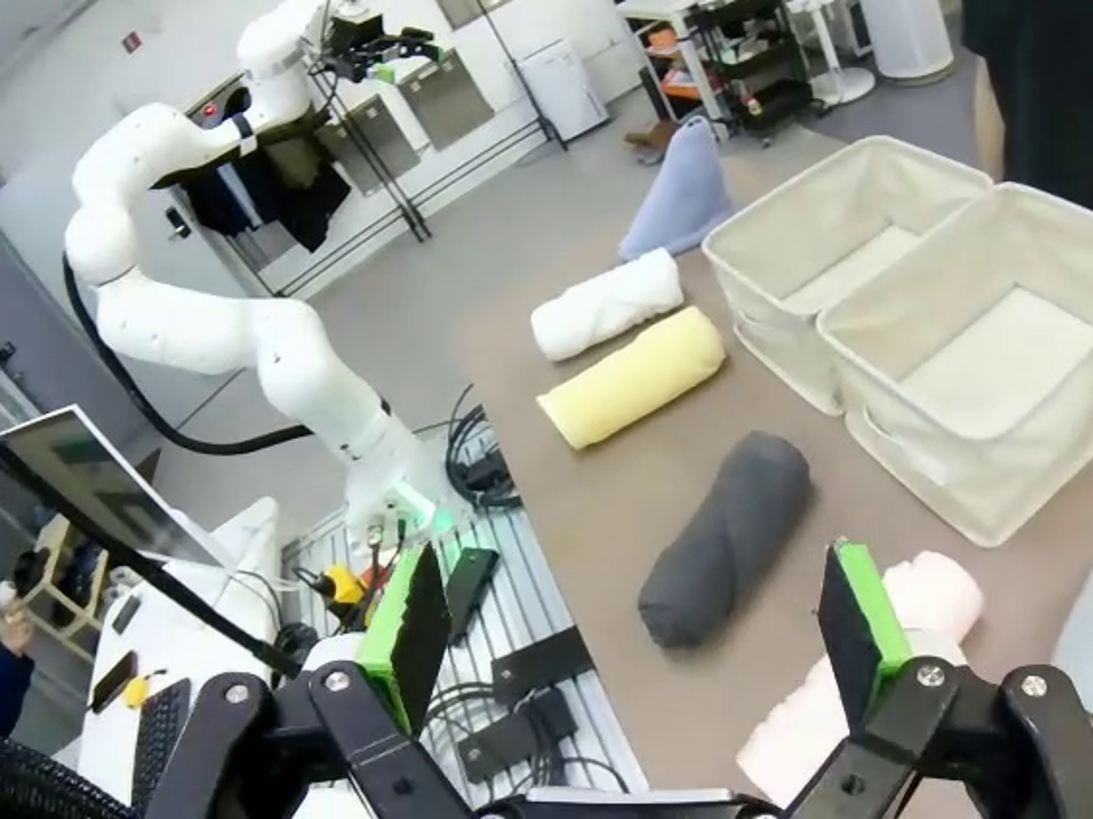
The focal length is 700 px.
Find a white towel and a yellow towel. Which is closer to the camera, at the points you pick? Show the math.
White towel: at (628, 296), depth ≈ 93.1 cm
Yellow towel: at (676, 354), depth ≈ 79.4 cm
Compare the depths: 79.4 < 93.1
Closer to the camera: yellow towel
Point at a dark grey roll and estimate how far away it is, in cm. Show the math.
Pixel: (754, 508)
Edges: (659, 644), (793, 446)
Size in the image = sqrt((793 - 659)^2 + (644 - 446)^2) = 239 px
Real size ≈ 21.2 cm
Depth = focal length * real size / size in the image = 700 * 21.2 / 239 = 62.1 cm
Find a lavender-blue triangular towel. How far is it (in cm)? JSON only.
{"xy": [688, 201], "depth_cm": 100.4}
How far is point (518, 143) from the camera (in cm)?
434.3
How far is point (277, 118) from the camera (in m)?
0.95
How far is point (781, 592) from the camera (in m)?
0.59
